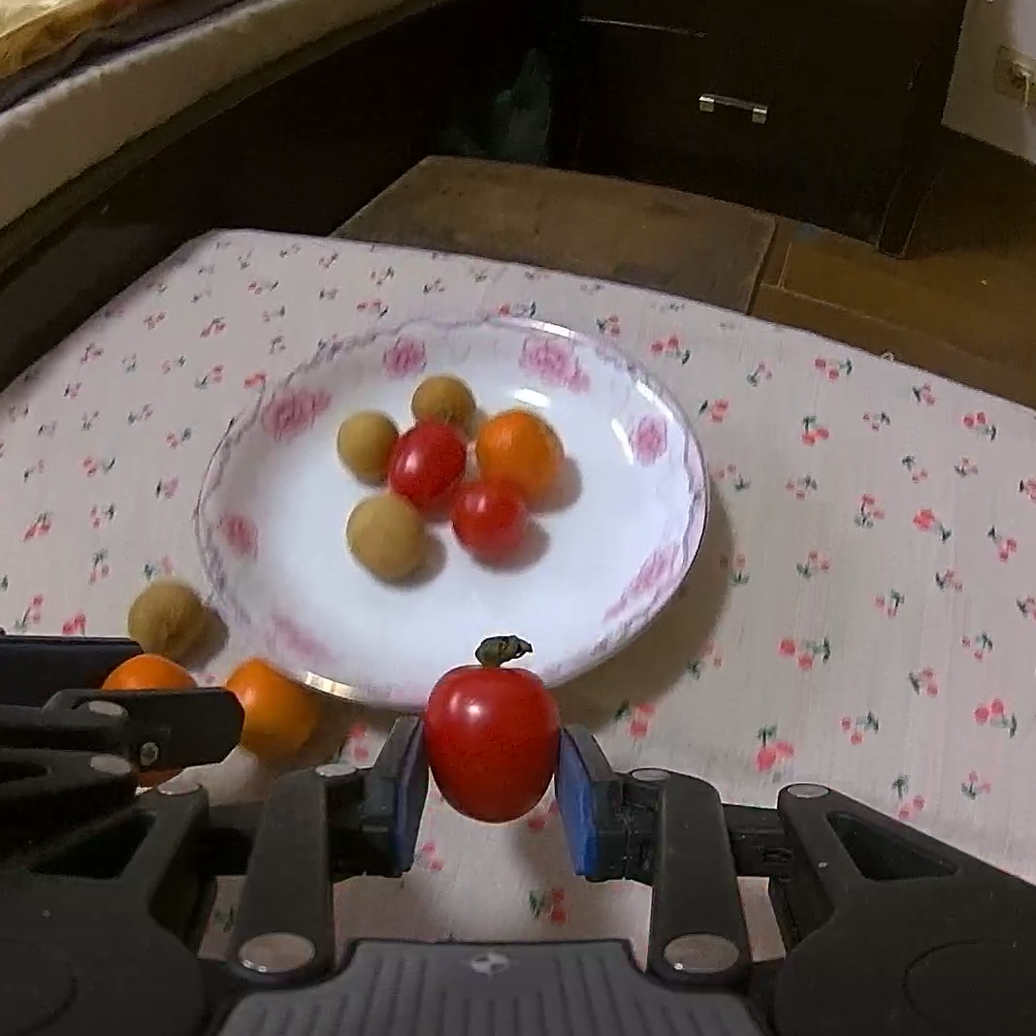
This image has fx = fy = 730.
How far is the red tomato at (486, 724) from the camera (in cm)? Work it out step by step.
Real size ≈ 3.2 cm
Edge pixels: (459, 666), (529, 812)
Size in pixels = √((529 − 459)² + (812 − 666)²) = 162 px
Distance = focal length × real size / size in pixels = 730 × 3.2 / 162 = 14.4 cm
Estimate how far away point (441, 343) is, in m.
0.317
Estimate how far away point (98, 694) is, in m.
0.135
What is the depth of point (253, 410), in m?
0.288
